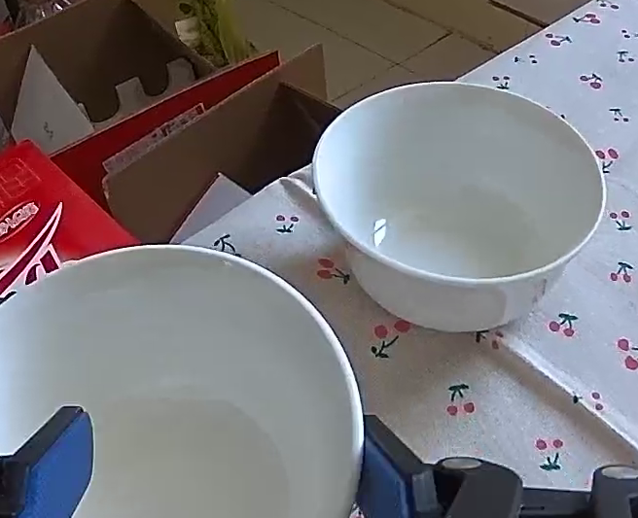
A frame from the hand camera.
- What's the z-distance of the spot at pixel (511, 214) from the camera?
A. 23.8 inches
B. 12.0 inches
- B
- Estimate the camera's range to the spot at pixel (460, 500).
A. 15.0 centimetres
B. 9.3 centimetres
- B
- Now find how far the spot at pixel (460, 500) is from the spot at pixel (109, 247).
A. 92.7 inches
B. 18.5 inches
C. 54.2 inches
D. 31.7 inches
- B
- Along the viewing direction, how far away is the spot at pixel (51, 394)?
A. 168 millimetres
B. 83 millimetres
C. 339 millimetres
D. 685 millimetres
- A
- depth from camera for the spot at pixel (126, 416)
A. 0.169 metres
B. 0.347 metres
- A
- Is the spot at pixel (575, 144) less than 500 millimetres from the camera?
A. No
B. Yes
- B
